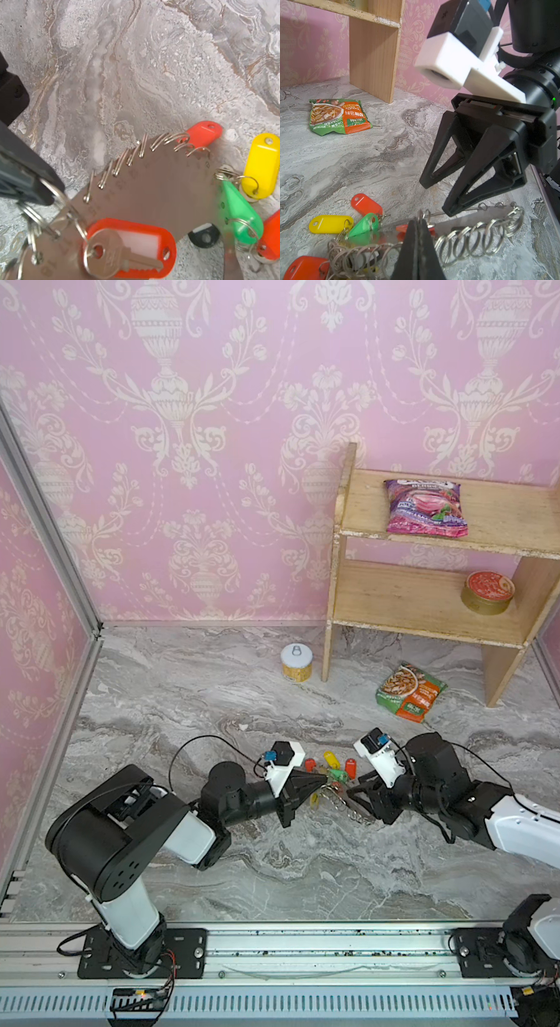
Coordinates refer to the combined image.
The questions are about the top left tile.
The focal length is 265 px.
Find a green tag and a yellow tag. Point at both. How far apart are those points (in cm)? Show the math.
Green tag: pixel (239, 212), depth ≈ 17.2 cm
Yellow tag: pixel (263, 165), depth ≈ 18.5 cm
Difference across the image ≈ 3.6 cm
Depth difference = 18.5 − 17.2 = 1.3 cm
Straight-line distance = √(difference across the image² + depth difference²) = √(3.6² + 1.3²) = 3.8 cm
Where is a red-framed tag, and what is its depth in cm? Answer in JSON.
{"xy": [146, 240], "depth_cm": 11.2}
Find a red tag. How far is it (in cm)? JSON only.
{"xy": [203, 134], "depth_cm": 20.1}
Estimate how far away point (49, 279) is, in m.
0.088
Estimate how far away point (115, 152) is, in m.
0.231
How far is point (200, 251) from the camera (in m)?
0.182
